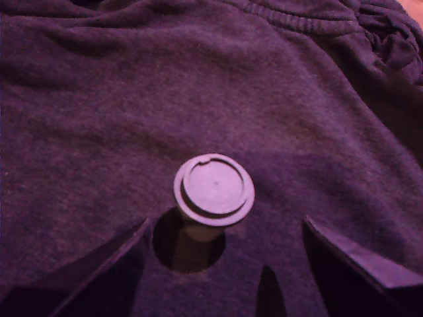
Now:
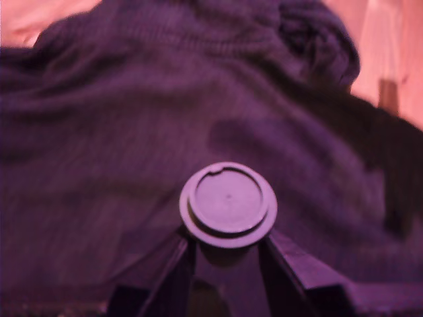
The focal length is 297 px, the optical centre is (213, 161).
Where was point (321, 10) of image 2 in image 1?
[401, 12]
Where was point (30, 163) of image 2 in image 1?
[58, 91]
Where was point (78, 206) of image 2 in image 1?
[100, 146]
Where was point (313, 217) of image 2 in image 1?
[367, 223]
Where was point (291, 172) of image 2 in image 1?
[348, 166]
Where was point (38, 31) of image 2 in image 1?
out of view
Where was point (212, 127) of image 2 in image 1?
[265, 99]
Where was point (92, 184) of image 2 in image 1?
[121, 128]
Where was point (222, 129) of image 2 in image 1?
[276, 104]
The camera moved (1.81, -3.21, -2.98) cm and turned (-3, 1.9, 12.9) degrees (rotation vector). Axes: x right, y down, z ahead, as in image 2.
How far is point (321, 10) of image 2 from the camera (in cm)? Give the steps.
Same point in image 1: (401, 12)
Lens distortion: small
With the camera's turn undone = (401, 12) rotated by (3, -1.9, -12.9) degrees = (353, -43)
Disparity in y = -43 - 10 = -53 px
Pixels from centre = -43 - 161 = -204 px
Depth = (focal length · move down - pixels from centre · move ahead) / disparity = (297 · (-3.21) - (-204) · (-2.98)) / (-53) = (-953.37 - 607.92) / (-53) = -1561.29 / (-53) = 29.5 cm
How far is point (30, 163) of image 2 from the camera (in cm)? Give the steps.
Same point in image 1: (58, 91)
Lens distortion: small
With the camera's turn undone = (58, 91) rotated by (3, -1.9, -12.9) degrees = (30, 112)
Disparity in y = 112 - 163 = -51 px
Pixels from centre = 112 - 161 = -49 px
Depth = (focal length · move down - pixels from centre · move ahead) / disparity = (297 · (-3.21) - (-49) · (-2.98)) / (-51) = (-953.37 - 146.02) / (-51) = -1099.39 / (-51) = 21.6 cm
